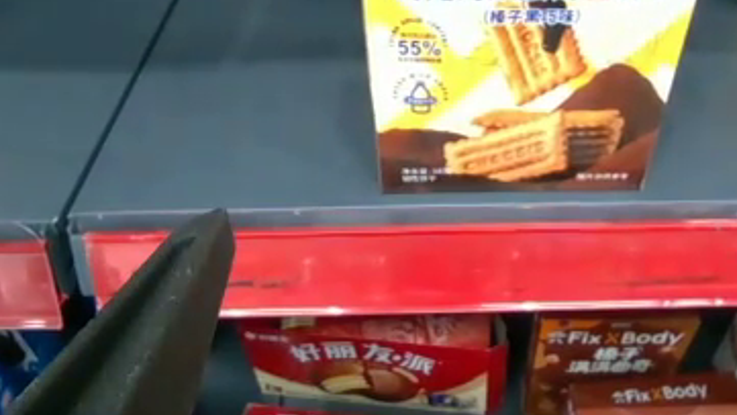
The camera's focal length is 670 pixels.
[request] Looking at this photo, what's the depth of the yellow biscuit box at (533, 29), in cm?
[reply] ~23.5 centimetres.
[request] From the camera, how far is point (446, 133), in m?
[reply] ~0.266 metres.
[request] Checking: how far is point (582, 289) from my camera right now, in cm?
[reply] ~27.9 centimetres.
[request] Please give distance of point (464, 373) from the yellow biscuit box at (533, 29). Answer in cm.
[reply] ~41.4 centimetres.
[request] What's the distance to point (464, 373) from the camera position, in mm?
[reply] ~590 millimetres.
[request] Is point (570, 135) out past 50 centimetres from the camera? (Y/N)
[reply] N.
